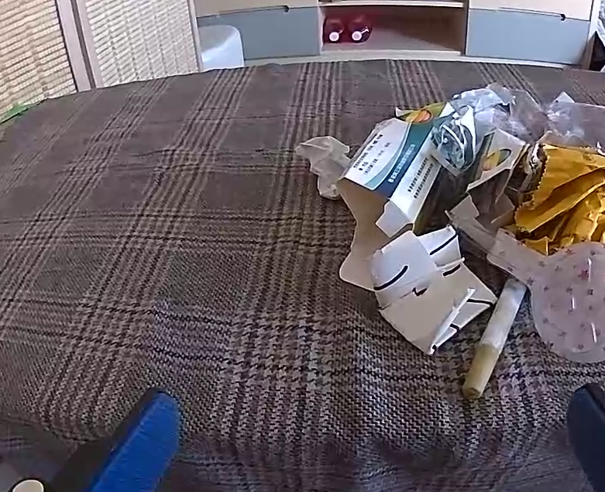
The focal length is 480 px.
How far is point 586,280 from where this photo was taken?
9.23 inches

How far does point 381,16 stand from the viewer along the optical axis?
1.716 metres

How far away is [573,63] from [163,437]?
1.836 meters

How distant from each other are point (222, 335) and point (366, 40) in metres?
1.624

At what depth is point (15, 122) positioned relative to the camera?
2.072 ft

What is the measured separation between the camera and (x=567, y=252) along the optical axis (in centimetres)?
24.4

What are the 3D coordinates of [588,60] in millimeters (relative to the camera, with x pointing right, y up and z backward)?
(1029, 703, -1441)

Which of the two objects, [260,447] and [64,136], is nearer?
[260,447]

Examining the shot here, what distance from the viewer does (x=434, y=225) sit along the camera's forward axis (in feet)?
1.026

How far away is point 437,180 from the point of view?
0.319m

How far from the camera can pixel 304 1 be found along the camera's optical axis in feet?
4.851

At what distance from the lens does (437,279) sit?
273mm

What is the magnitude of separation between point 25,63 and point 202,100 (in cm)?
40.4

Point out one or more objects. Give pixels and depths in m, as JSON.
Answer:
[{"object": "plaid tablecloth", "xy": [143, 253], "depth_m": 0.352}, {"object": "cream paper stick", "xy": [496, 338], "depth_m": 0.245}]

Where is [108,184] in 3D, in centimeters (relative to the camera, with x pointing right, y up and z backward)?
(-19.2, 6.0, -44.0)

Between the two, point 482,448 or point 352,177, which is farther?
point 352,177

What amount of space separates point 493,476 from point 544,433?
0.171 feet

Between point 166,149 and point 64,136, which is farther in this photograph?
point 64,136
